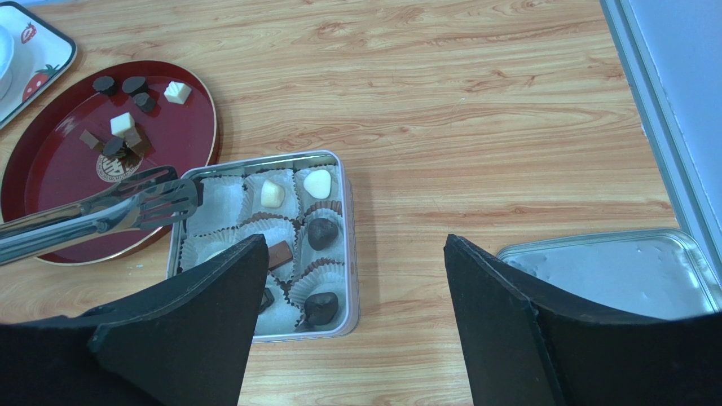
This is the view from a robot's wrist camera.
Q1. If the silver tin lid seen at x=611, y=270 were moved to the opposite side of the gripper, would it then be to the left of the gripper from the camera's view?
A) yes
B) no
A1. A

Q2. Is it accurate to tell a viewer of this photo that the silver tin lid seen at x=611, y=270 sits on the left side of the chocolate seen at x=320, y=233?
A) yes
B) no
A2. B

